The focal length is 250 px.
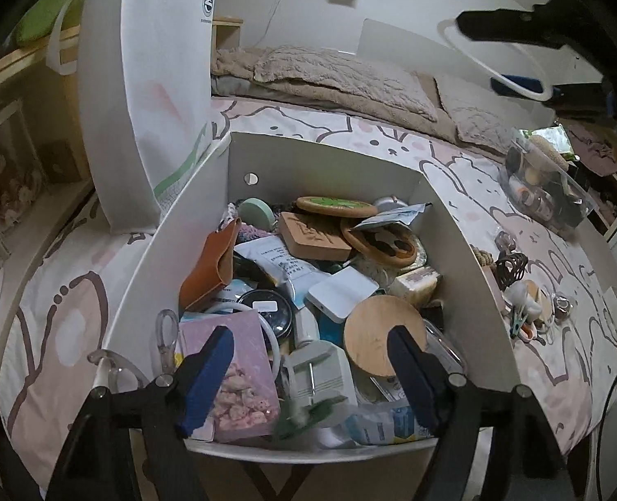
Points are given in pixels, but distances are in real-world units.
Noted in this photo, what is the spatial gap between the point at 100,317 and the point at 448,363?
34.2cm

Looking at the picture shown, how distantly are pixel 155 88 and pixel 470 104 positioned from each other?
1.144 meters

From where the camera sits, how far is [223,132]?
502mm

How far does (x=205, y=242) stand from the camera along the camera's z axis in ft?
0.823

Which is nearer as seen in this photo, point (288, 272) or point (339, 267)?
point (288, 272)

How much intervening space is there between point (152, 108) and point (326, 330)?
11.39 inches

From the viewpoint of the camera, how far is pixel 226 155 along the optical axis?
0.280 m

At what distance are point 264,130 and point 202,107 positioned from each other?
242 millimetres

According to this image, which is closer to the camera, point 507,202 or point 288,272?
point 288,272

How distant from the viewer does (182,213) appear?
18.4cm

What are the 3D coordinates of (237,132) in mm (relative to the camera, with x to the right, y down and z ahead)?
(-87, -147, 277)

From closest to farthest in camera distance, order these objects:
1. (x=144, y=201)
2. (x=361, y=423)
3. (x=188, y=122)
(x=361, y=423) < (x=144, y=201) < (x=188, y=122)

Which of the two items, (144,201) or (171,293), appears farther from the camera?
(144,201)

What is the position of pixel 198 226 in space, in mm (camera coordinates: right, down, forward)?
(-105, -24, 227)

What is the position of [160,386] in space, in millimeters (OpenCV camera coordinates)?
(-49, 44, 64)

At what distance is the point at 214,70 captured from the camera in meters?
0.651

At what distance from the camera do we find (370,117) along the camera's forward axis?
763 millimetres

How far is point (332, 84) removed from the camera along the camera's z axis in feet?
2.310

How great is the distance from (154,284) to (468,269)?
26.3cm

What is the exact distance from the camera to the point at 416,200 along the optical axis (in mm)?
324

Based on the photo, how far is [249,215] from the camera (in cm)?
29.6

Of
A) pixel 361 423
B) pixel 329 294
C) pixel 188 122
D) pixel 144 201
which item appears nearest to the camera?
pixel 361 423

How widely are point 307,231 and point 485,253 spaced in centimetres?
30.1
